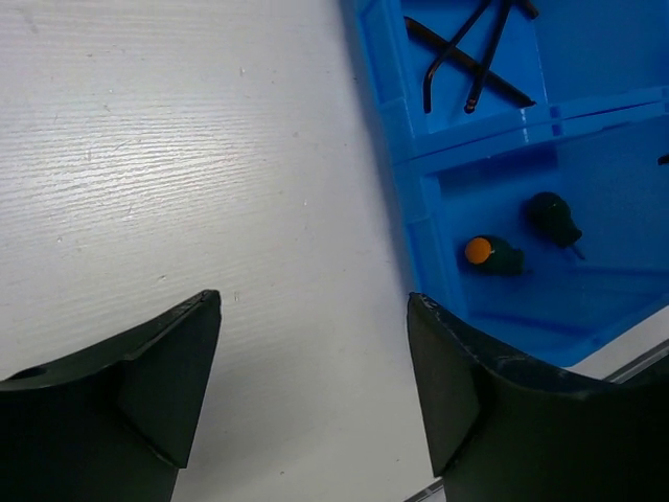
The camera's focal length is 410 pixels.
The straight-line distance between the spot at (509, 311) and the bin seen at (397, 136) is 0.176 m.
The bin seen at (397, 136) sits 0.287 m from the camera.
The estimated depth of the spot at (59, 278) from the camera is 0.230 m.
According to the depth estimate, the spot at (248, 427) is 0.278 m from the camera.
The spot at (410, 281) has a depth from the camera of 0.338 m.
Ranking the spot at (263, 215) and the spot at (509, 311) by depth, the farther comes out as the spot at (509, 311).
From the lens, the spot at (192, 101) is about 0.263 m away.
